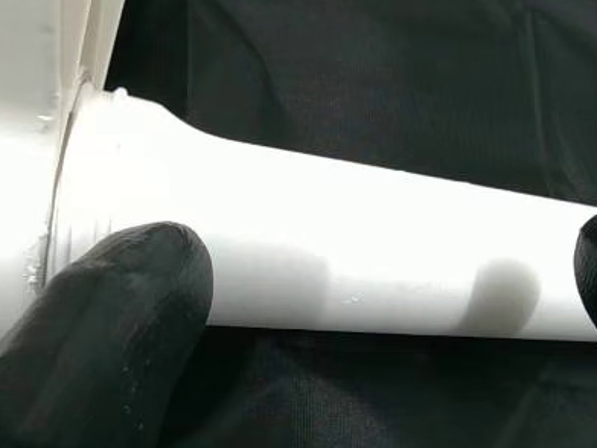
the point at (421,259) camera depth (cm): 12.0
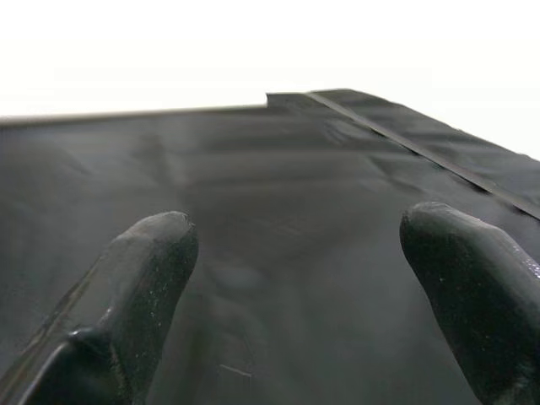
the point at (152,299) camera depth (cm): 7.0
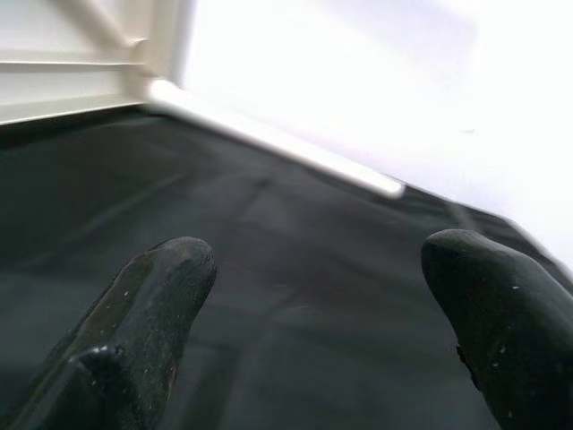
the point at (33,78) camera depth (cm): 33.8
